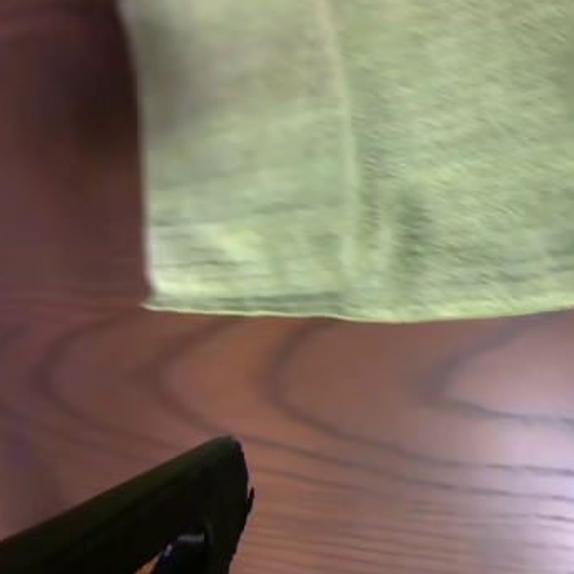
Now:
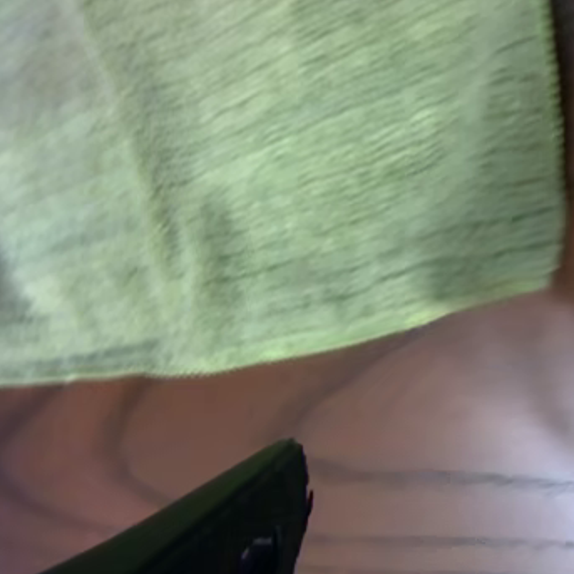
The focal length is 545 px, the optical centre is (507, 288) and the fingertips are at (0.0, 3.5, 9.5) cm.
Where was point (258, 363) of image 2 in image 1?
[437, 319]
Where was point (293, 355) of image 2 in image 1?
[468, 317]
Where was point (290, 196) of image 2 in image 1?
[480, 199]
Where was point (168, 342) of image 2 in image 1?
[352, 294]
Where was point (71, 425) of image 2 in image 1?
[238, 351]
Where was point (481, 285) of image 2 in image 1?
out of view
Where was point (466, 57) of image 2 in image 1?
out of view
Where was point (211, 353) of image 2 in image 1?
[397, 308]
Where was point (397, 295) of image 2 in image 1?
[562, 282]
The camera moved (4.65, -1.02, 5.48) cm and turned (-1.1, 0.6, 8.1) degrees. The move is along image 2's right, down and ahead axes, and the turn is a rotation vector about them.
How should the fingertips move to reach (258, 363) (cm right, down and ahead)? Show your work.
Same point in image 1: (437, 319)
Lens distortion: small
With the camera's turn undone = (437, 319) rotated by (1.1, -0.6, -8.1) degrees = (436, 319)
Parallax in x = 436 - 258 = 178 px
Pixels from centre = 436 - 507 = -71 px
Depth = (focal length * move right - pixels from centre * move ahead) / parallax = (545 * 4.65 - (-71) * 5.48) / 178 = (2534.25 - (-389.08)) / 178 = 2923.33 / 178 = 16.4 cm
Right of the camera = (x - centre x) * depth / focal length = (258 - 507) * 16.4 / 545 = -7.5 cm
Down from the camera = (y - centre y) * depth / focal length = (363 - 288) * 16.4 / 545 = 2.3 cm
Offset = (right, down, depth) - fingertips = (-7.5, 2.3, 16.4) - (0.0, 3.5, 9.5) = (-7.5, -1.2, 6.9) cm
Between the fingers? no
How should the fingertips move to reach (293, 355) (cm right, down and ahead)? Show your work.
Same point in image 1: (468, 317)
Lens distortion: small
With the camera's turn undone = (468, 317) rotated by (1.1, -0.6, -8.1) degrees = (466, 312)
Parallax in x = 466 - 293 = 173 px
Pixels from centre = 466 - 507 = -41 px
Depth = (focal length * move right - pixels from centre * move ahead) / parallax = (545 * 4.65 - (-41) * 5.48) / 173 = (2534.25 - (-224.68)) / 173 = 2758.93 / 173 = 15.9 cm
Right of the camera = (x - centre x) * depth / focal length = (293 - 507) * 15.9 / 545 = -6.2 cm
Down from the camera = (y - centre y) * depth / focal length = (355 - 288) * 15.9 / 545 = 2.0 cm
Offset = (right, down, depth) - fingertips = (-6.2, 2.0, 15.9) - (0.0, 3.5, 9.5) = (-6.2, -1.5, 6.4) cm
Between the fingers? no
